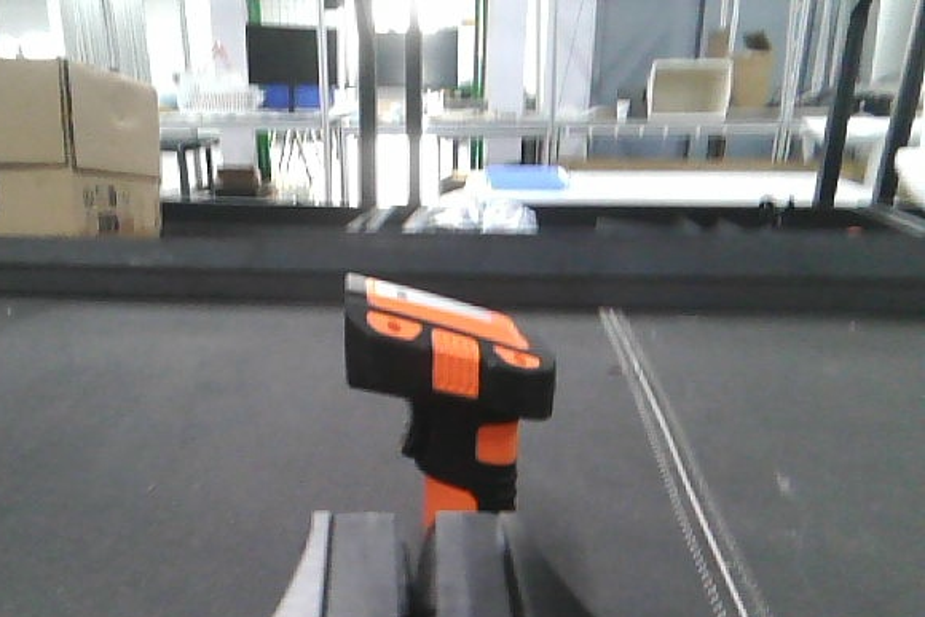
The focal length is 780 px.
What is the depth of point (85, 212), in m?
1.055
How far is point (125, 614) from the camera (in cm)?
42.9
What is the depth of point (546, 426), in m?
0.649
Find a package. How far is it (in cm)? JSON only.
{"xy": [19, 147], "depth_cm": 100.0}
